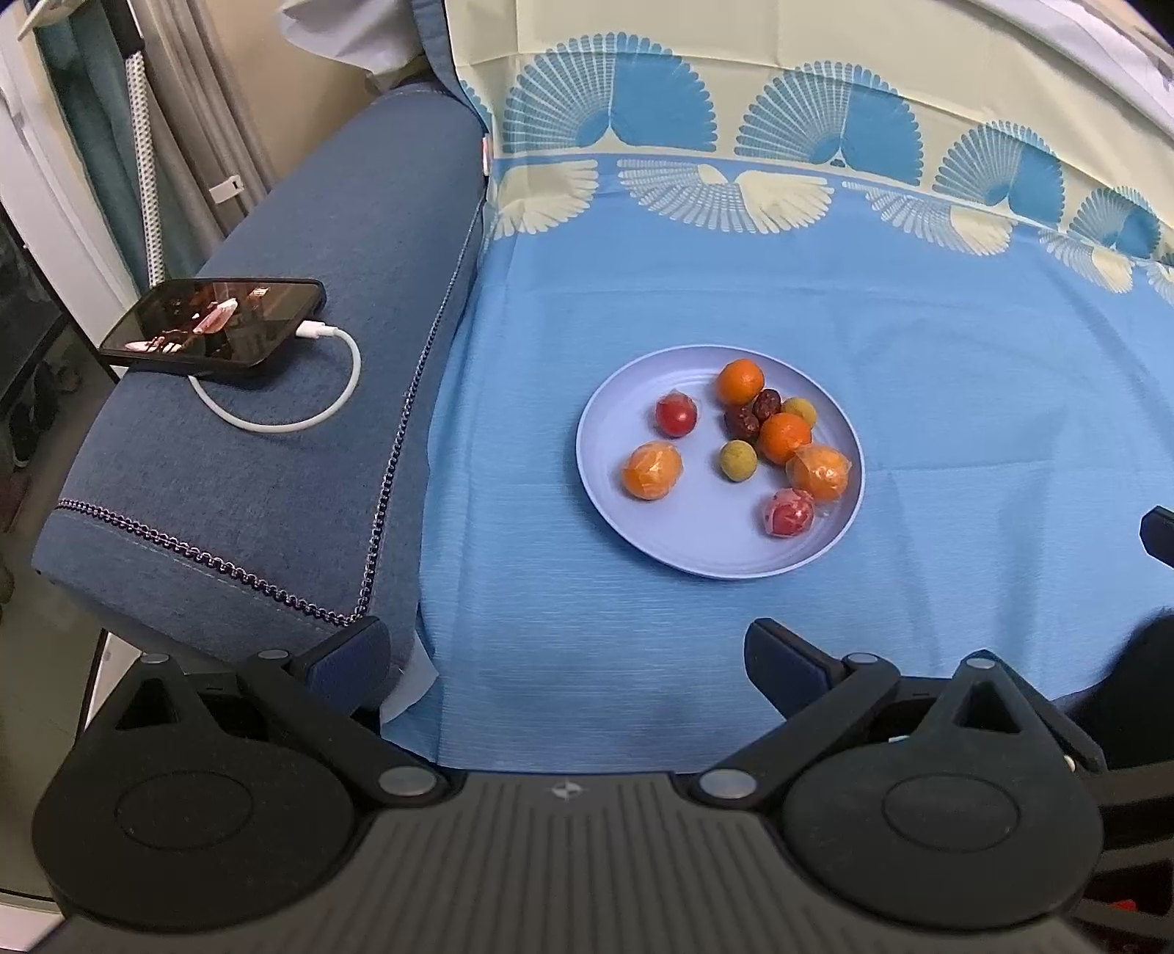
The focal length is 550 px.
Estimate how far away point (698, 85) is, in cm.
51.3
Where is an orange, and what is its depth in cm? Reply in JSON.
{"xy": [739, 382], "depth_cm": 37.4}
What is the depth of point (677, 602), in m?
0.316
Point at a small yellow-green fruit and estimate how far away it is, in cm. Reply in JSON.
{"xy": [739, 461], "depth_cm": 34.7}
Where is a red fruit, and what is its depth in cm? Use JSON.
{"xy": [674, 409], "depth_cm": 36.9}
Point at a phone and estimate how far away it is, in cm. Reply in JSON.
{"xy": [189, 326], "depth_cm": 25.2}
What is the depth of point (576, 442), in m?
0.389
